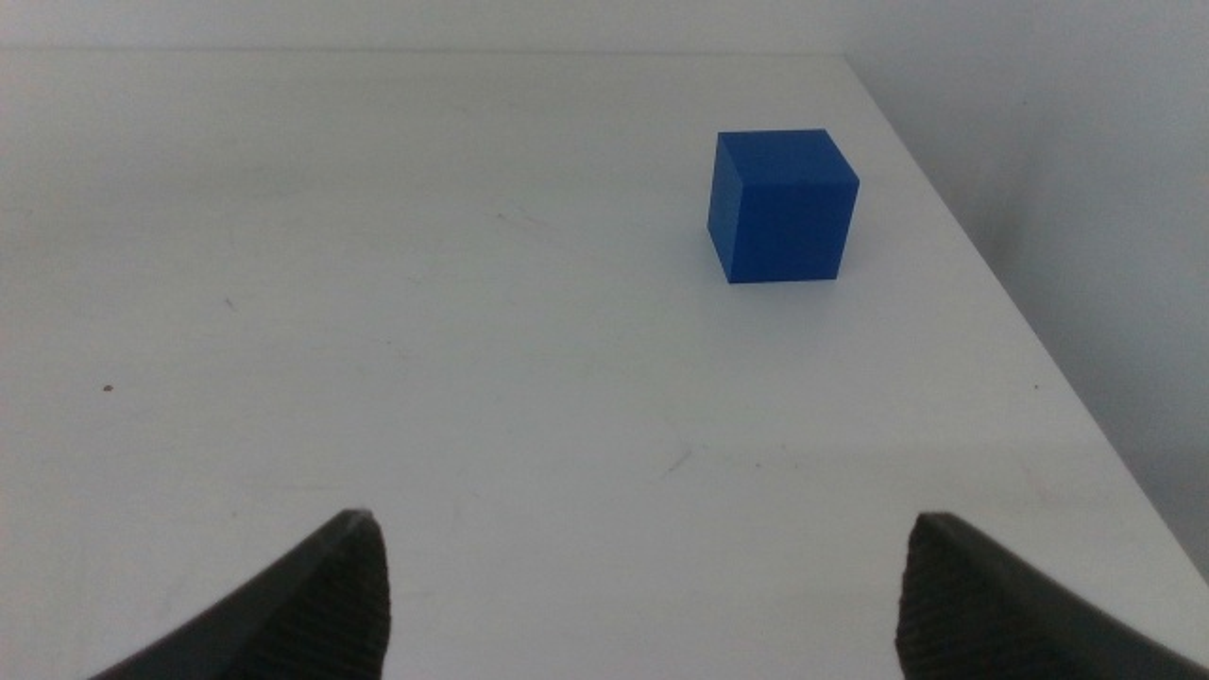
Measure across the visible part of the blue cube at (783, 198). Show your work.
Real size ≈ 6.7 cm
Opposite edges: (783, 131), (783, 280)
Size in the image = 280 - 131 = 149 px
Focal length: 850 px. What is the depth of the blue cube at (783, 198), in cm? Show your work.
Distance = focal length × real size / size in the image = 850 × 6.7 / 149 = 38.2 cm
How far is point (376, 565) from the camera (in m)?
0.11
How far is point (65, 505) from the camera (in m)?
0.28
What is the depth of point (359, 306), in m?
0.37
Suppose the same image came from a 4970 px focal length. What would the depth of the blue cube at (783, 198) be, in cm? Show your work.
Distance = focal length × real size / size in the image = 4970 × 6.7 / 149 = 223.5 cm
